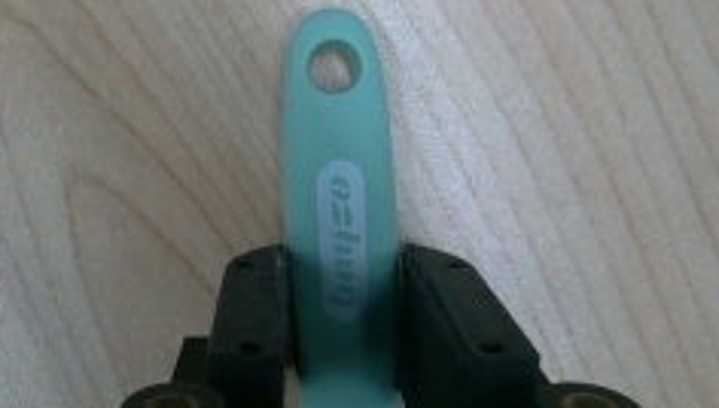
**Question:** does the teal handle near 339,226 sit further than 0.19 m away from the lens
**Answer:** no

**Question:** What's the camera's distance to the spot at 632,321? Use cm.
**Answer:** The camera is 11.6 cm from the spot at 632,321.

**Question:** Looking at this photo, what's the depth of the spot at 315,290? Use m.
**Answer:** About 0.089 m.

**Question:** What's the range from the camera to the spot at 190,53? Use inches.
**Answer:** 4.1 in, roughly.

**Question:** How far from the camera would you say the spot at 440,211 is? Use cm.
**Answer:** I'd say 11.1 cm.

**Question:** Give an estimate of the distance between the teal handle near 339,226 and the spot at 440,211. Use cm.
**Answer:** Around 2.8 cm.

